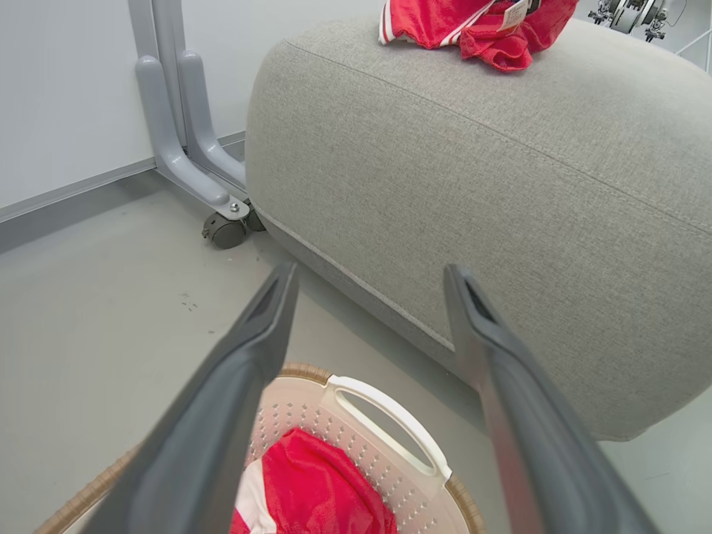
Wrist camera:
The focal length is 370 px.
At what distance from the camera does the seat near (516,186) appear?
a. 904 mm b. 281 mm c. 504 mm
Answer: b.
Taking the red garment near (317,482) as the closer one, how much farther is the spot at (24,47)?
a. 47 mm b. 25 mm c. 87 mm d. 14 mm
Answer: c.
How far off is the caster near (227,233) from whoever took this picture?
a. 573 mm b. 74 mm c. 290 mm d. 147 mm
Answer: a.
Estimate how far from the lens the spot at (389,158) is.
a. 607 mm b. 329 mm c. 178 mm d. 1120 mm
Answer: b.
